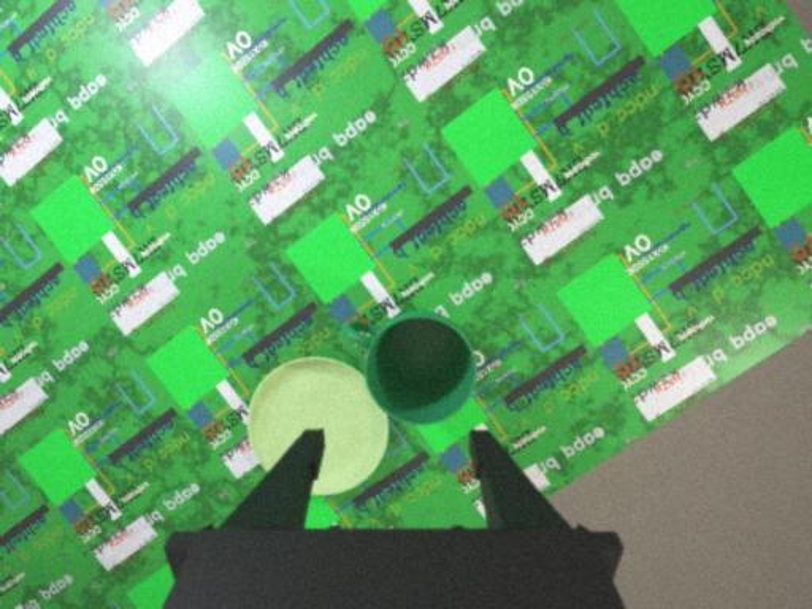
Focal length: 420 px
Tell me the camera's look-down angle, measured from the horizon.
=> 83 deg.
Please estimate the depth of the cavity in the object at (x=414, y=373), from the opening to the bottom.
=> 9.3 cm.
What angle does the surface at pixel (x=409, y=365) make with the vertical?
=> 89 deg.
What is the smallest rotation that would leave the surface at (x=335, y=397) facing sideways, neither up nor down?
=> 90 deg.
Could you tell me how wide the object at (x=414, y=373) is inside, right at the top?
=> 8.6 cm.
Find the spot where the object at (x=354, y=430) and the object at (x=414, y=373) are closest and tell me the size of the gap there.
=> 2.3 cm.
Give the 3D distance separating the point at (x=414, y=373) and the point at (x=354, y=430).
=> 8.9 cm.
